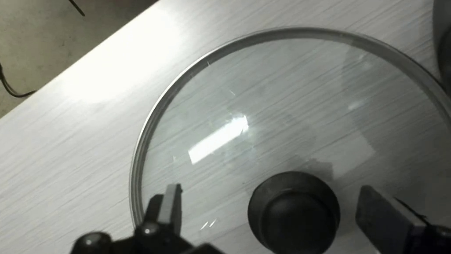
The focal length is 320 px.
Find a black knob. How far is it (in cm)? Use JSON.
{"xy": [293, 207], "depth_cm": 18.8}
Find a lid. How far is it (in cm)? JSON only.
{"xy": [305, 100], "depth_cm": 23.3}
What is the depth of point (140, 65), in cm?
24.6
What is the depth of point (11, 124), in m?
0.27
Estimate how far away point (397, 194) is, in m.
0.24
